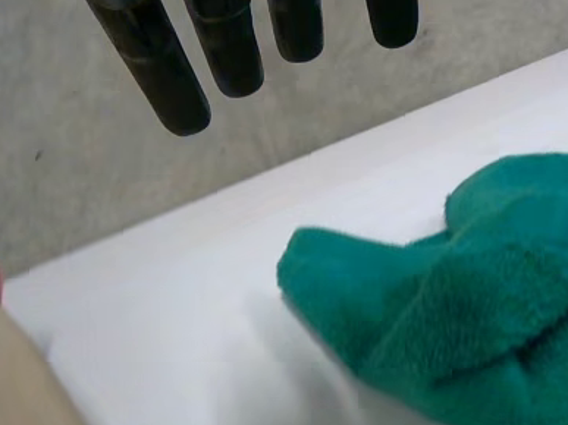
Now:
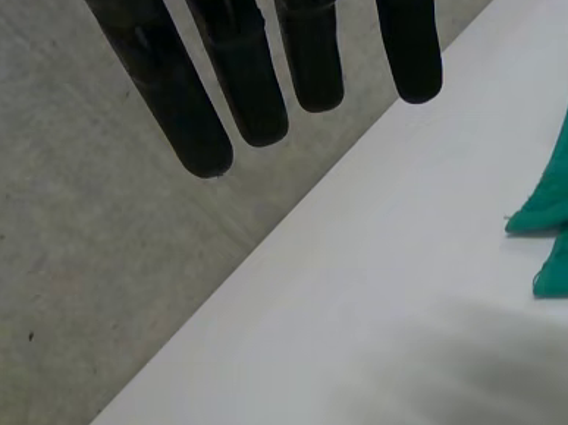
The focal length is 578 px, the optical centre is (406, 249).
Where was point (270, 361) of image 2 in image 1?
[233, 268]
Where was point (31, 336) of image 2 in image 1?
[38, 156]
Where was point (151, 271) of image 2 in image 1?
[172, 146]
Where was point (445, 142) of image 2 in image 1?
[490, 142]
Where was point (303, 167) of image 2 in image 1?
[354, 112]
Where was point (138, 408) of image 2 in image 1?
[103, 262]
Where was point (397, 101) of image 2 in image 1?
[469, 90]
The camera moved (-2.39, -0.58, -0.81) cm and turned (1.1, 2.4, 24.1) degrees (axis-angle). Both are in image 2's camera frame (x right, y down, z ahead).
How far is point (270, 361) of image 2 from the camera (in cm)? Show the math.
In image 1: (233, 268)
Lens distortion: small
Corrected for the turn = (233, 268) rotated by (-1.1, -2.4, -24.1) degrees = (232, 354)
Shift in x = 232 - 270 = -38 px
Pixels from centre = 232 - 406 = -174 px
Depth = (focal length * move right - pixels from centre * move ahead) / shift = (578 * (-2.39) - (-174) * (-0.81)) / (-38) = (-1381.42 - 140.94) / (-38) = -1522.36 / (-38) = 40.1 cm
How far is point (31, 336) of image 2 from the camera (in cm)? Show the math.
In image 1: (38, 156)
Lens distortion: small
Corrected for the turn = (38, 156) rotated by (-1.1, -2.4, -24.1) degrees = (0, 332)
Shift in x = 0 - 31 = -31 px
Pixels from centre = 0 - 406 = -406 px
Depth = (focal length * move right - pixels from centre * move ahead) / shift = (578 * (-2.39) - (-406) * (-0.81)) / (-31) = (-1381.42 - 328.86) / (-31) = -1710.28 / (-31) = 55.2 cm
